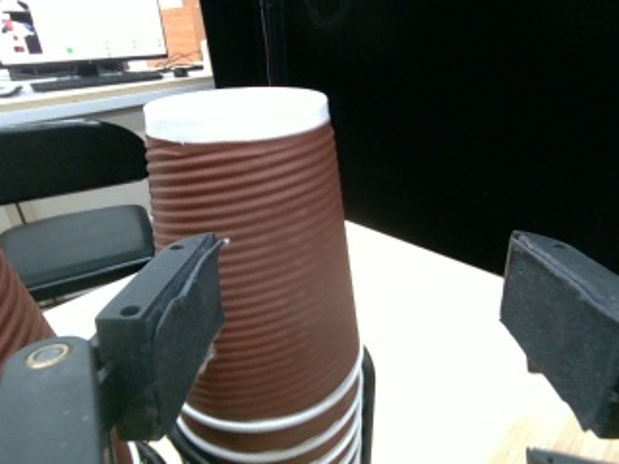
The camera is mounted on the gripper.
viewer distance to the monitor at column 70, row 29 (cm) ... 158.5
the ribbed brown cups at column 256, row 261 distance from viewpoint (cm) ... 13.6
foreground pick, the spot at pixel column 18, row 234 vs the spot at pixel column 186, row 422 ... spot at pixel column 186, row 422
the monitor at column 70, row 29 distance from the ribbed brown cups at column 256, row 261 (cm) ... 185.8
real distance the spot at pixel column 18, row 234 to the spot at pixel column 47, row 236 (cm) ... 9.0
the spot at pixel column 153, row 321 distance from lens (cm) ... 7.0
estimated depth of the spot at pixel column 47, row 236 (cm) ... 116.4
